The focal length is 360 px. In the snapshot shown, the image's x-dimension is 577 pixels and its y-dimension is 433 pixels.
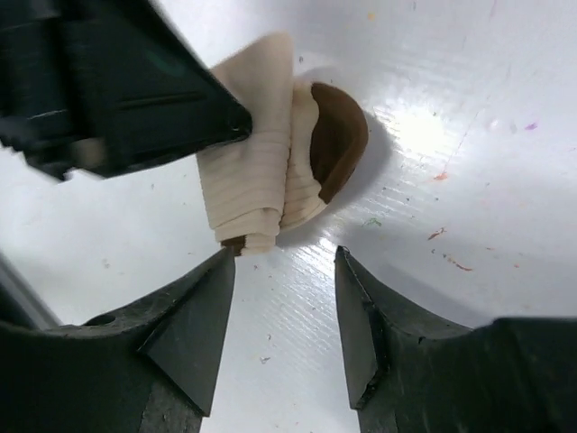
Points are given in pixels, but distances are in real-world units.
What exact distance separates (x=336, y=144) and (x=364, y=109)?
0.03 meters

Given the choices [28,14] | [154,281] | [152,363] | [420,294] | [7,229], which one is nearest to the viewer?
[152,363]

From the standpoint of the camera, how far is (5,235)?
378 millimetres

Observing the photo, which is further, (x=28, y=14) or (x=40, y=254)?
(x=40, y=254)

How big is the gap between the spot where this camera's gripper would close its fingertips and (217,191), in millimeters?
60

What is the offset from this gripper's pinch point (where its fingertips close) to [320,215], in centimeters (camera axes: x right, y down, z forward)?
(1.9, -1.8, 4.9)

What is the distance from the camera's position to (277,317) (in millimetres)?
212

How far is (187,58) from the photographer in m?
0.14

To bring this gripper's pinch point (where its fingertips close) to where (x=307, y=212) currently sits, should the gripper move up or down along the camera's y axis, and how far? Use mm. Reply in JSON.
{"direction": "up", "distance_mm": 20}

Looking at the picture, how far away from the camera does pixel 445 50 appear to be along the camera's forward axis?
0.547 feet

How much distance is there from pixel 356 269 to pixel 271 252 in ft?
0.34

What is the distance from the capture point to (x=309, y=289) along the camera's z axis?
0.20 metres

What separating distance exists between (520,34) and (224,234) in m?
0.17

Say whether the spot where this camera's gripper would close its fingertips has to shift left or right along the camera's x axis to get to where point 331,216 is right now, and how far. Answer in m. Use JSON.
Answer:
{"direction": "right", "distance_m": 0.025}

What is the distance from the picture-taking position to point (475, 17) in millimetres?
161

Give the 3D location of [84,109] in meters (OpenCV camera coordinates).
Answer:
(-0.067, -0.033, 0.112)

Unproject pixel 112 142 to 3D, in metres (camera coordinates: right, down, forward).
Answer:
(-0.062, -0.024, 0.118)

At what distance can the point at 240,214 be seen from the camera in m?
0.18

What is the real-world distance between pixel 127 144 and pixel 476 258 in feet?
0.50

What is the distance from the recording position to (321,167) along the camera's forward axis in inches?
7.29

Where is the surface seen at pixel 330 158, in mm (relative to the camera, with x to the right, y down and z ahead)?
(18, -29, 181)

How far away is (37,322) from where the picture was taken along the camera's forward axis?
0.34m

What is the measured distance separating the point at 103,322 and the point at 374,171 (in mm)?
143

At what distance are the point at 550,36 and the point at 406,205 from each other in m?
0.09

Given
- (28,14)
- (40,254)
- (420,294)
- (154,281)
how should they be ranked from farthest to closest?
(40,254) > (154,281) > (420,294) > (28,14)

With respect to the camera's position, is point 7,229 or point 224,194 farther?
point 7,229

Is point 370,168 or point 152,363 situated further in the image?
point 370,168
